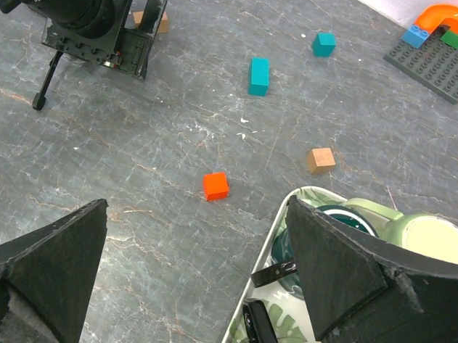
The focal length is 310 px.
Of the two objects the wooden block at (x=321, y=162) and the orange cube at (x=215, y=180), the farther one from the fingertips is the wooden block.
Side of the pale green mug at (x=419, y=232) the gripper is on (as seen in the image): left
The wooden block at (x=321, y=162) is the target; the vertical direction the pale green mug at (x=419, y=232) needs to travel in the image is up.
